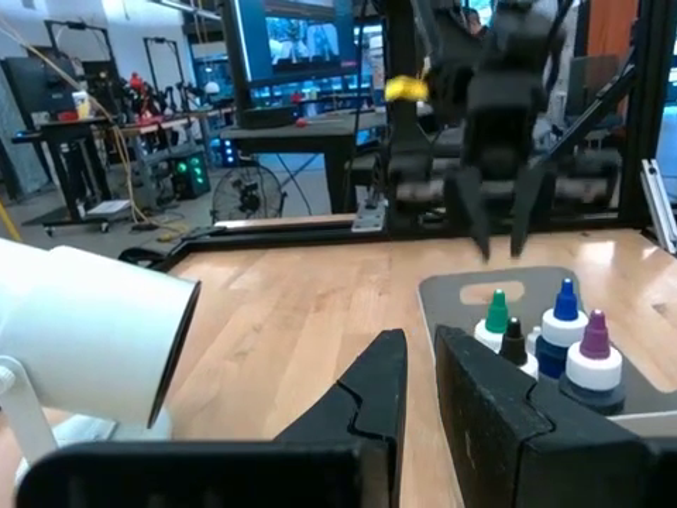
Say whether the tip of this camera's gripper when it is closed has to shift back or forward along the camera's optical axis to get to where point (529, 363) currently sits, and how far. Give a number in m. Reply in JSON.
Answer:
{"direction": "forward", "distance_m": 0.130}

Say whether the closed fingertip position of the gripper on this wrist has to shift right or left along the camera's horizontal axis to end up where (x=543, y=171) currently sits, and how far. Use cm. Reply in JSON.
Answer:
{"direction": "right", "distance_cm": 13.7}

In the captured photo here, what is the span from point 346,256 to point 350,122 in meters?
0.612

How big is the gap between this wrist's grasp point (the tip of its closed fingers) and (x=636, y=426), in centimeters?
18.3

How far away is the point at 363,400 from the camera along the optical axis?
69mm

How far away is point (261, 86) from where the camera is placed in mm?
1229

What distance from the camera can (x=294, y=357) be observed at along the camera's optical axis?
455mm

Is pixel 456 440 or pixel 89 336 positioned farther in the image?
pixel 89 336

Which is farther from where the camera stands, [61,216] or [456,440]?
[61,216]

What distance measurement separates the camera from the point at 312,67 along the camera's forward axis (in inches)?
55.67

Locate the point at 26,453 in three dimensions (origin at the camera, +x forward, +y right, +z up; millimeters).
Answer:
(285, -186, -120)

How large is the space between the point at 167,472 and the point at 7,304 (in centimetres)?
29.7

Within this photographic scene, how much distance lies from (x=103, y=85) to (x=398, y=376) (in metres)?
4.494

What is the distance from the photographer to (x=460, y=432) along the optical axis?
8.3 cm

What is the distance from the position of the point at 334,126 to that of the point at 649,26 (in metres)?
0.730

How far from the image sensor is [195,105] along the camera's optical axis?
473.1 cm

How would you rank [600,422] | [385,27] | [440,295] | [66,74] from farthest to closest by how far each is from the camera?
1. [66,74]
2. [385,27]
3. [440,295]
4. [600,422]

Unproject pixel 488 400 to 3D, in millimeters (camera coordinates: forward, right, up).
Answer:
(68, 23, -22)

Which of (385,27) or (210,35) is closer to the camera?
(385,27)

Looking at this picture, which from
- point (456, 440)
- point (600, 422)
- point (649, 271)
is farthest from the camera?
point (649, 271)

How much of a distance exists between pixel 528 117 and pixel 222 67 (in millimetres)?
5029

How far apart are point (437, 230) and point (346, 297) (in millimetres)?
236

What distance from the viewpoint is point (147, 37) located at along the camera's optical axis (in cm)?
471.0

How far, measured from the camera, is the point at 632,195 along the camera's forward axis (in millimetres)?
658

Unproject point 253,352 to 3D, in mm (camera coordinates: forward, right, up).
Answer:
(476, -87, -101)

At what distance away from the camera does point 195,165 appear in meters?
4.425

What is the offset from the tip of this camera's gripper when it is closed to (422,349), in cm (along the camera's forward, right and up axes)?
(33.2, 6.4, -7.3)
